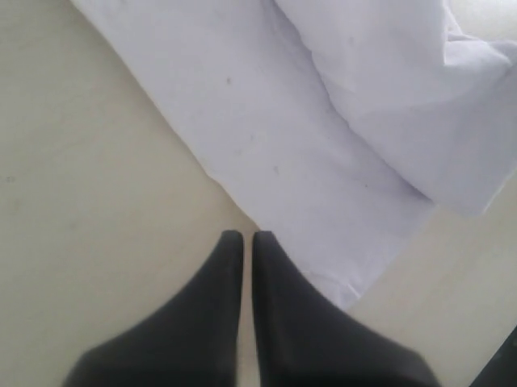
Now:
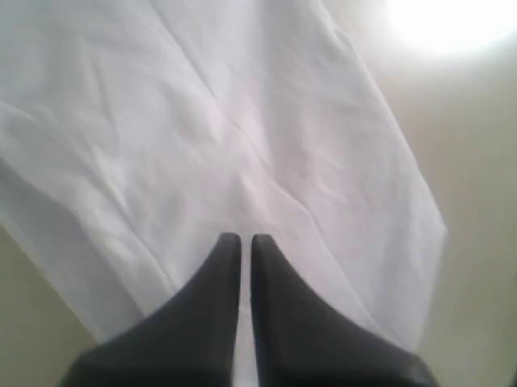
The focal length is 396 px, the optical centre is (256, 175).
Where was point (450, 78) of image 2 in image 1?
out of view
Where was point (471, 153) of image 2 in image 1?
out of view
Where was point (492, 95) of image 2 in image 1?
out of view
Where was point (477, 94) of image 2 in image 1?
out of view
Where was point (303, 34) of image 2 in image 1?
out of view
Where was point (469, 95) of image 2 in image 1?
out of view
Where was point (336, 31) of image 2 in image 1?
out of view
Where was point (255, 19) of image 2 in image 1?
out of view
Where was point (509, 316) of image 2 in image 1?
out of view
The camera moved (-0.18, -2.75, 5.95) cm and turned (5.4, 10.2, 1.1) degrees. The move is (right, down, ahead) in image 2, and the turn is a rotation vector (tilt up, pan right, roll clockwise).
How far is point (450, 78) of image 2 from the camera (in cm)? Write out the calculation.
In image 1: out of view, so can't triangulate
Estimated depth ≈ 36.6 cm
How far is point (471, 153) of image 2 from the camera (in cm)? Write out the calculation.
In image 1: out of view, so can't triangulate
Estimated depth ≈ 36.8 cm
